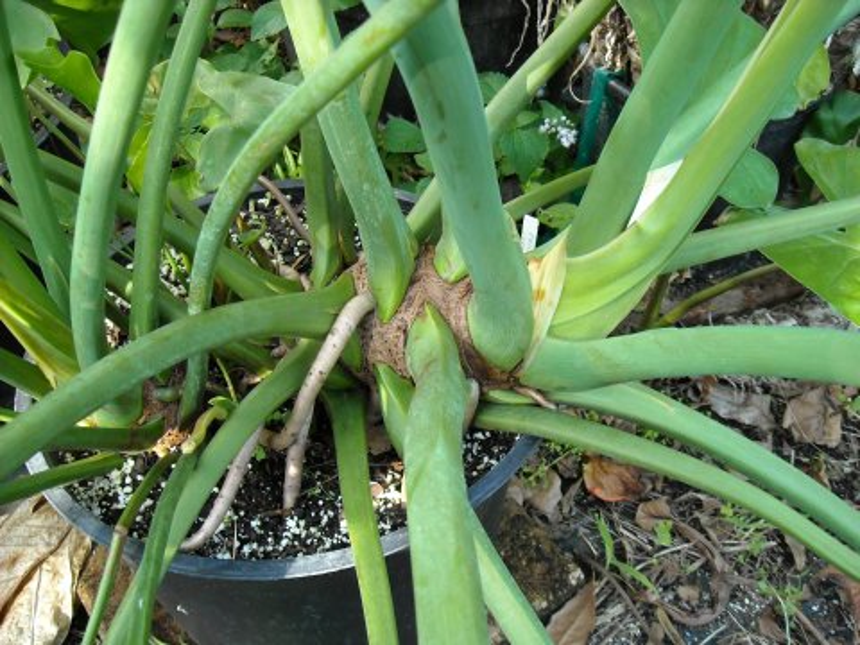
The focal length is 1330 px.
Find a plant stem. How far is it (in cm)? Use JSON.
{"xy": [230, 447], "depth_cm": 87.5}
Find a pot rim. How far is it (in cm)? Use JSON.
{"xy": [287, 563], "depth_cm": 92.9}
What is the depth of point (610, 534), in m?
1.345
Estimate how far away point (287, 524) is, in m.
0.992
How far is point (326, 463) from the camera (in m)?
1.029
